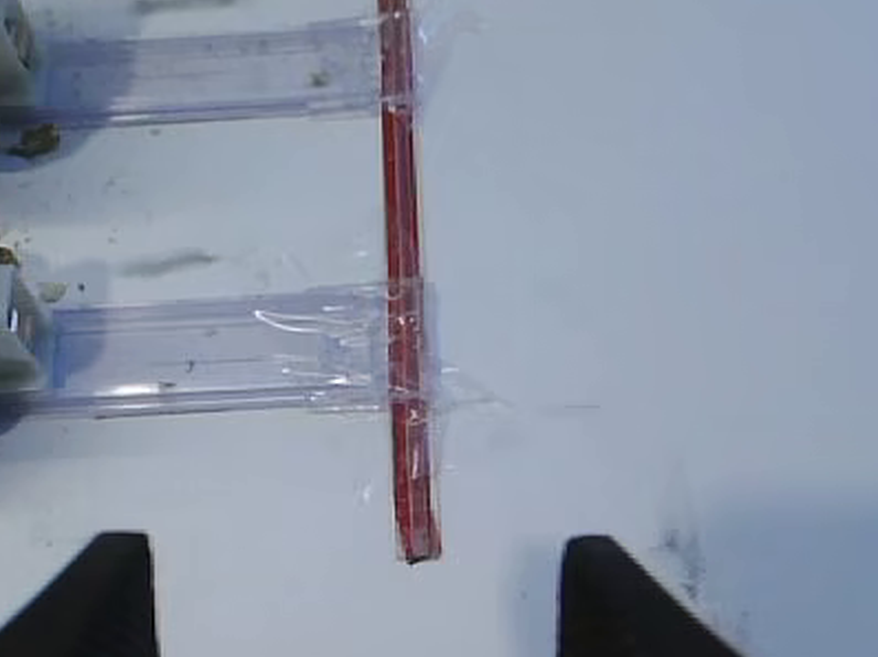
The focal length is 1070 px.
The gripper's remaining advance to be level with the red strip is 0.169 metres.
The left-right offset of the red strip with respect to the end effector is 0.017 metres to the right.
